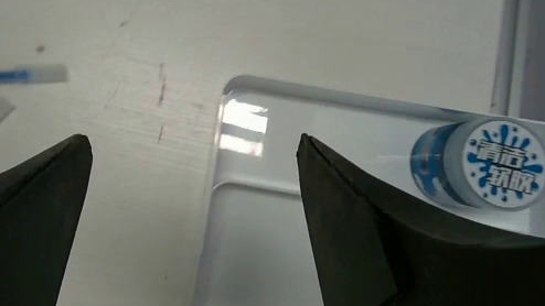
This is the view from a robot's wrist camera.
Relative to the gripper, the tray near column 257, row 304 is on the right.
